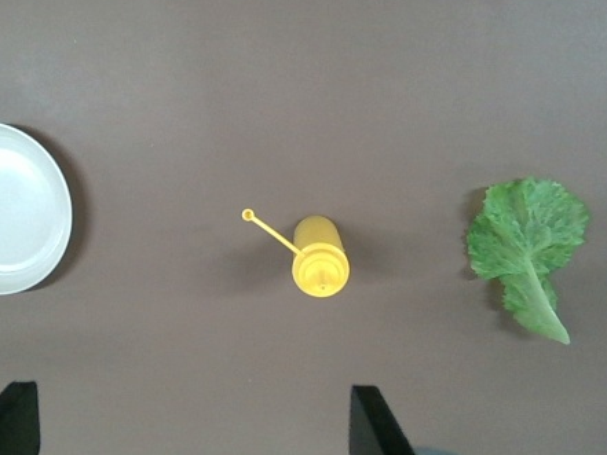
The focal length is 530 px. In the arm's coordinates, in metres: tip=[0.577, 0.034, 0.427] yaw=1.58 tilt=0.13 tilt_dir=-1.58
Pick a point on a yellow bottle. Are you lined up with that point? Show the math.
Yellow bottle: at (321, 270)
Where the gripper would land: (271, 213)
Gap right in the picture ≈ 0.049 m
Gap up in the picture ≈ -0.026 m
Picture right, in the arm's axes = (cos(yaw), sin(yaw)) = (cos(1.58), sin(1.58)) = (-0.009, 1.000)
Picture up, in the arm's axes = (-sin(yaw), cos(yaw)) = (-1.000, -0.009)
Move = gap right × picture right + gap up × picture up = 0.049 × (-0.009, 1.000) + (-0.026) × (-1.000, -0.009) = (0.026, 0.049) m
Target = tip + move = (0.577, 0.034) + (0.026, 0.049) = (0.603, 0.083) m
Distance to move = √(0.026² + 0.049²) = 0.055 m
Lined up (within 0.02 m)? 0.055 ≥ 0.02, so no
